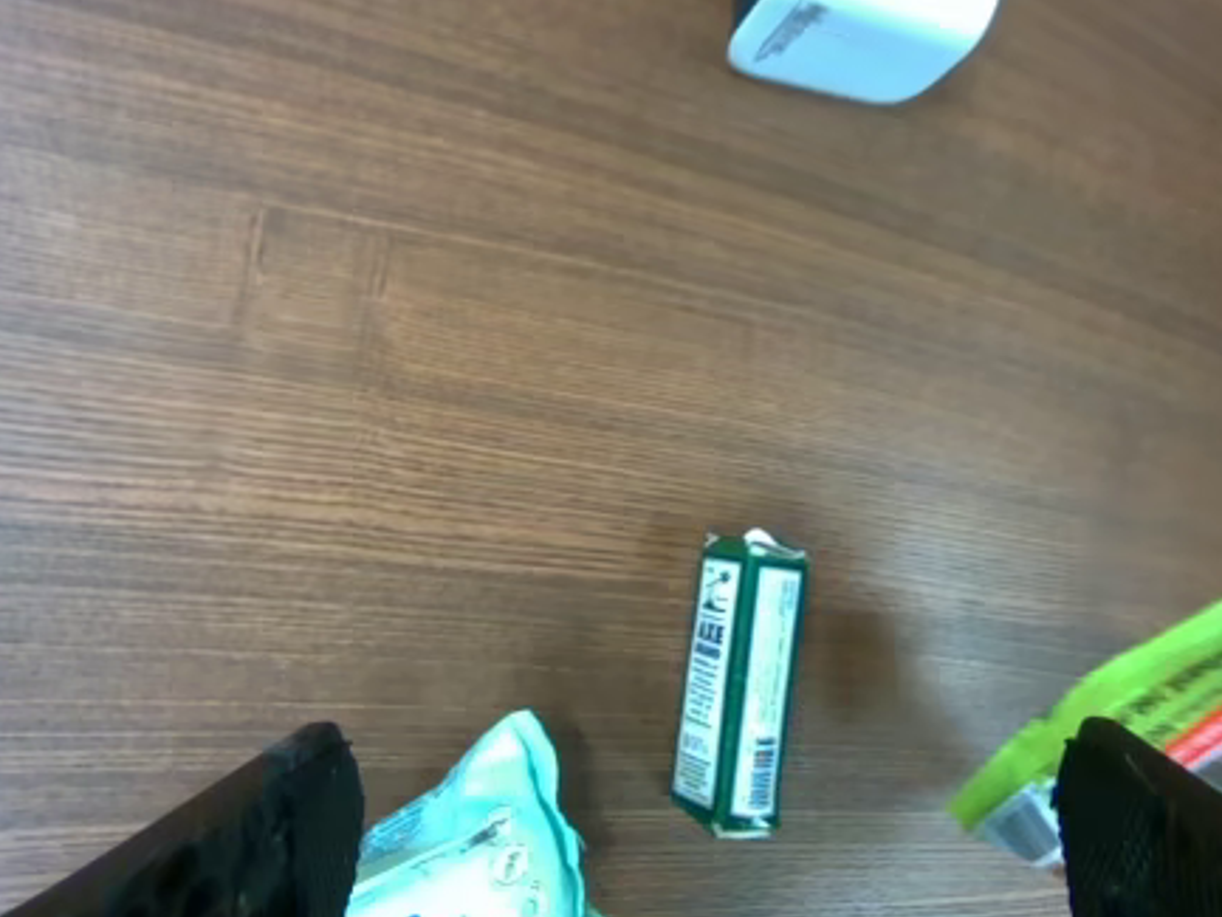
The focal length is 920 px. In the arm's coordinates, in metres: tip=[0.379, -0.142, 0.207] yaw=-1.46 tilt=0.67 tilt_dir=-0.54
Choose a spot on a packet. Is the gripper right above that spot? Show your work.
Packet: pixel (472, 887)
Where the gripper would land: (415, 589)
Offset right in the picture ≈ 0.012 m
Offset up in the picture ≈ -0.080 m
Picture right, in the arm's axes = (cos(yaw), sin(yaw)) = (cos(-1.46), sin(-1.46)) = (0.111, -0.994)
Picture up, in the arm's axes = (-sin(yaw), cos(yaw)) = (0.994, 0.111)
Move = offset right · picture right + offset up · picture up = 0.012 · (0.111, -0.994) + (-0.080) · (0.994, 0.111) = (-0.078, -0.021) m
Goal = tip + move = (0.379, -0.142) + (-0.078, -0.021) = (0.301, -0.163) m
Distance to move = √((-0.078)² + (-0.021)²) = 0.081 m
Lined up (within 0.02 m)? 0.081 ≥ 0.02, so no
